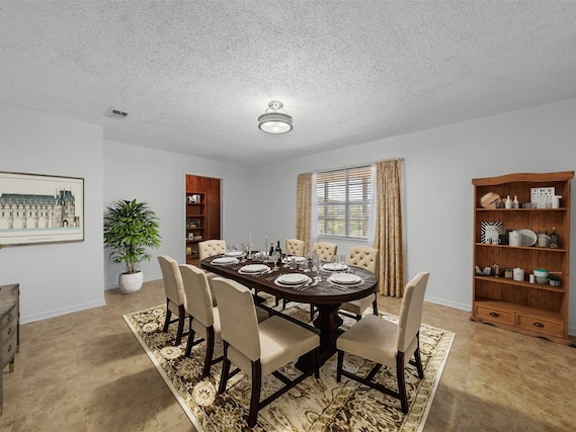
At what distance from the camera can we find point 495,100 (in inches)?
114

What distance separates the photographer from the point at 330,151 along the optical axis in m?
5.18

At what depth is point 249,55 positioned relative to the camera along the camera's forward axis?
202 cm

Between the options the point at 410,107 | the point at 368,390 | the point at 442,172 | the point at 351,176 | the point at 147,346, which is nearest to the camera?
the point at 368,390

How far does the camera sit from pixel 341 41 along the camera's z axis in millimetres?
1878

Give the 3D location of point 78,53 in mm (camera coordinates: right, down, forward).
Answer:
(-1724, -1339, 1996)

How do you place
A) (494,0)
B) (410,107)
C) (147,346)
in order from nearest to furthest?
(494,0)
(147,346)
(410,107)

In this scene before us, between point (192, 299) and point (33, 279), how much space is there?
8.50 ft

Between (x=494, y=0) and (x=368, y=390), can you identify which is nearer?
(x=494, y=0)

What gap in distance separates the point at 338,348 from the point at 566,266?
2.75 metres

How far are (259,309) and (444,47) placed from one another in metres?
2.76

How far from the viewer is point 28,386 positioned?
196cm

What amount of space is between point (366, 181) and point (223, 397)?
398 cm

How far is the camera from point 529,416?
174 cm

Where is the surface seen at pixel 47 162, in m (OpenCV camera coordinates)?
(-3.16, -0.70, 3.17)

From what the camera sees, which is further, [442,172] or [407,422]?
[442,172]

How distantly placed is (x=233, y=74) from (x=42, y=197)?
3.02 m

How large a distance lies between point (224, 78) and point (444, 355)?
11.3 ft

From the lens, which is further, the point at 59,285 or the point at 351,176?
the point at 351,176

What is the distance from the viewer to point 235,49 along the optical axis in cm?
195

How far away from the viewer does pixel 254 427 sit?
1611mm

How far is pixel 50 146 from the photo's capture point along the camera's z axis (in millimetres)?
3189

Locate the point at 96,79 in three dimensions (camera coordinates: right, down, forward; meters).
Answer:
(-1.88, -1.34, 2.39)
